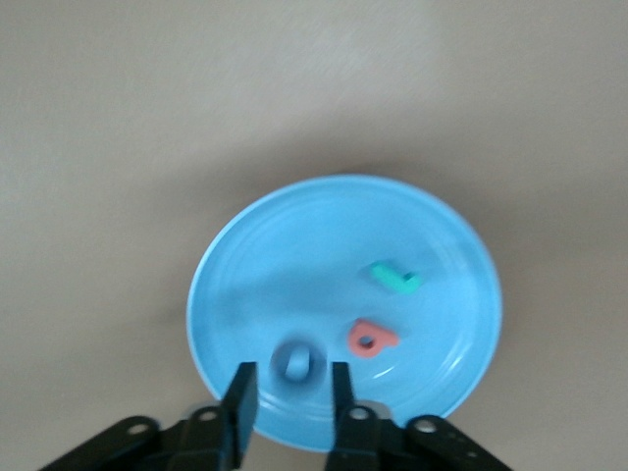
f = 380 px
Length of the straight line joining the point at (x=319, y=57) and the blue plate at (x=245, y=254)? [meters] Somewhere around 0.124 m.
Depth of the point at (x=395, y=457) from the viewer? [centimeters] The depth is 10.5 cm.
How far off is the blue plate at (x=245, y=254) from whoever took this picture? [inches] The depth is 9.4 in.
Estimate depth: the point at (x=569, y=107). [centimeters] Depth: 22.5 cm.
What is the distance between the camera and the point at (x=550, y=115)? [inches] I'd estimate 8.9 in.
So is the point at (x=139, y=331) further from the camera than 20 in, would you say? No.
